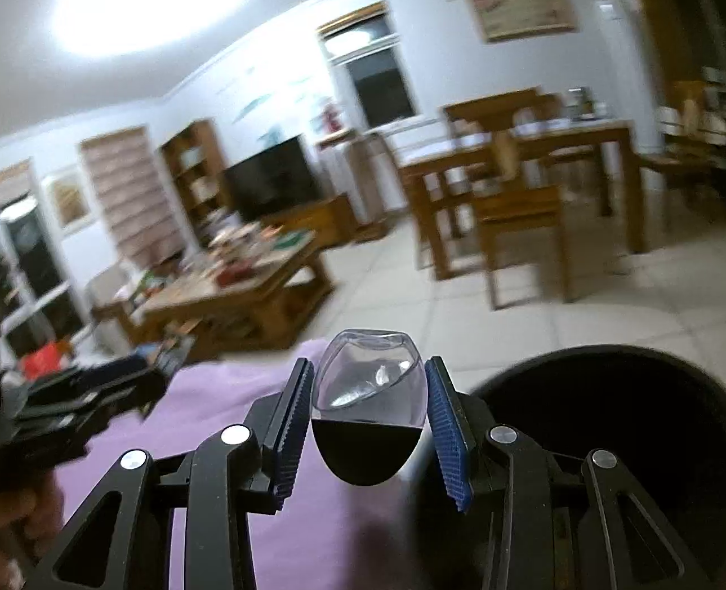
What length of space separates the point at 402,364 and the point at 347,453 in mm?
35

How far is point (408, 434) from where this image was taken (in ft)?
0.328

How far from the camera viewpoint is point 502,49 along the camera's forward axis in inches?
101.55

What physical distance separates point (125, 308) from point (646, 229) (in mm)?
4168

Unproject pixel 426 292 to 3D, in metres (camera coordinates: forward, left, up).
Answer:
(2.111, -0.388, 0.013)

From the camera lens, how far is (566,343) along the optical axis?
1285 mm

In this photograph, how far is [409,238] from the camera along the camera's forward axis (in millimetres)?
3106

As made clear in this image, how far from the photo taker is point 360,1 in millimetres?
2672

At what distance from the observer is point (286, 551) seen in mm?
211

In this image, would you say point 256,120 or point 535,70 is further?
point 256,120

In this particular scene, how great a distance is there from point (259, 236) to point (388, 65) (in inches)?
91.82

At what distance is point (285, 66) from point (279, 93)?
329 mm

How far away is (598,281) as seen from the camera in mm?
1546

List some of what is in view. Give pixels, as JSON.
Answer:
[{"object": "small clear-and-black plastic capsule", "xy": [369, 406]}, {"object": "black round bin", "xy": [615, 450]}]

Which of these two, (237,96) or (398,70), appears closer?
(398,70)

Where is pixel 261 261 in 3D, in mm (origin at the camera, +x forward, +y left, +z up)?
(2181, 653, 216)

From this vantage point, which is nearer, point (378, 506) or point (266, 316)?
point (378, 506)

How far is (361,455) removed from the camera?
4.06 inches
